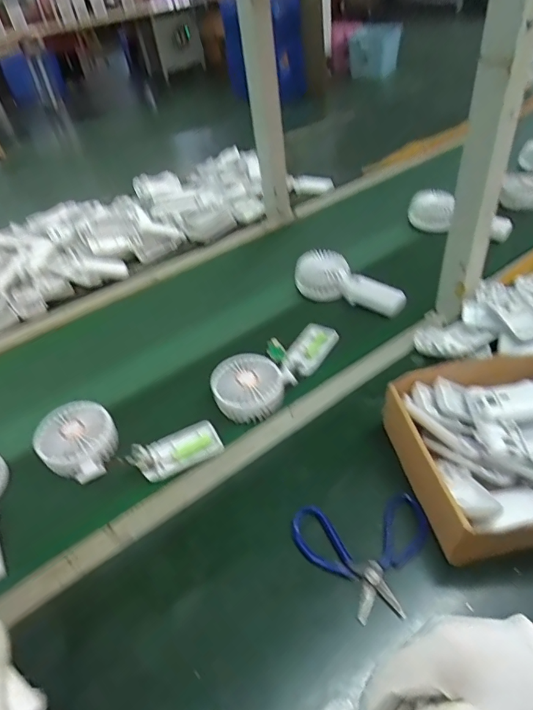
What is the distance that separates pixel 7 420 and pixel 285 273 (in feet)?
1.562

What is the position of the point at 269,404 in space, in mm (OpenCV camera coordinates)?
(3, 61, 576)

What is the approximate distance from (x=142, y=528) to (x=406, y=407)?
1.022 feet

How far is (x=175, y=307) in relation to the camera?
0.747m

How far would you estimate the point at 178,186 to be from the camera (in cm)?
97.6

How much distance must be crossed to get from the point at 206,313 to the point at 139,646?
18.85 inches

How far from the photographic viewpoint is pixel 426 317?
2.307 feet

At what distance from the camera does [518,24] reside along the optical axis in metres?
0.432

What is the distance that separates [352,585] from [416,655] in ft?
0.475

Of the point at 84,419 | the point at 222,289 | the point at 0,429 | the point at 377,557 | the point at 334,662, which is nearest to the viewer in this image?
the point at 334,662

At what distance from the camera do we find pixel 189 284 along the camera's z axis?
29.66 inches

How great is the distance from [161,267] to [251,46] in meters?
0.403

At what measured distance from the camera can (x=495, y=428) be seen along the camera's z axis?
48.1 centimetres

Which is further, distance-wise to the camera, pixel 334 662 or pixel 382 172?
pixel 382 172

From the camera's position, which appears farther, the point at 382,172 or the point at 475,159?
the point at 382,172

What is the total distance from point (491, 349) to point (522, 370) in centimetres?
7.5

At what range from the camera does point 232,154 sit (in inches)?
46.75

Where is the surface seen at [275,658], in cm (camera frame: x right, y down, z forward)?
(0.8, 26.0, 39.8)

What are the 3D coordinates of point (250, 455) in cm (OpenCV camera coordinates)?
(-1.9, 11.7, 54.3)

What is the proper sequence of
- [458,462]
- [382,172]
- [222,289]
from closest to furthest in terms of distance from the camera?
1. [458,462]
2. [222,289]
3. [382,172]

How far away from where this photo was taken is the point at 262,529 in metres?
0.474

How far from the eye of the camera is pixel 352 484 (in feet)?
1.657

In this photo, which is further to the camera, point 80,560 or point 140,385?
point 140,385
